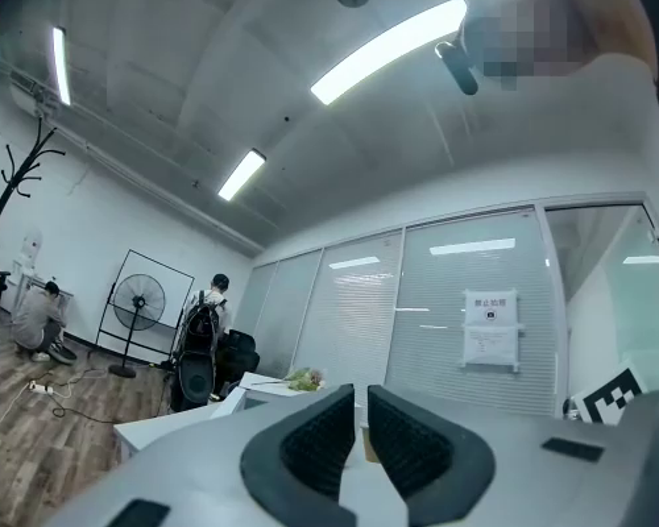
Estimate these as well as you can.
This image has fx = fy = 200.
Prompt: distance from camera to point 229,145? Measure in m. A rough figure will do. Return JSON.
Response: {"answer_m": 3.4}

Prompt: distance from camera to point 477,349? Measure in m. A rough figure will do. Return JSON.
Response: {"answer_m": 1.0}

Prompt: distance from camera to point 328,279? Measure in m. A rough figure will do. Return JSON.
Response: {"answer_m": 2.5}

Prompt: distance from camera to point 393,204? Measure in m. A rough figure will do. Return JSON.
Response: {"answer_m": 2.2}

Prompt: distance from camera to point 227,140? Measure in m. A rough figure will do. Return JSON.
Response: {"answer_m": 3.3}

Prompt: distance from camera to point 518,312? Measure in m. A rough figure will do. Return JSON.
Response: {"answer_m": 0.9}

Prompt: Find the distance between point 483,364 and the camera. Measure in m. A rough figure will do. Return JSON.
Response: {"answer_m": 1.0}

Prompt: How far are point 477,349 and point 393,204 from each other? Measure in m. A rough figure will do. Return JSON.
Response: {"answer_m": 1.8}

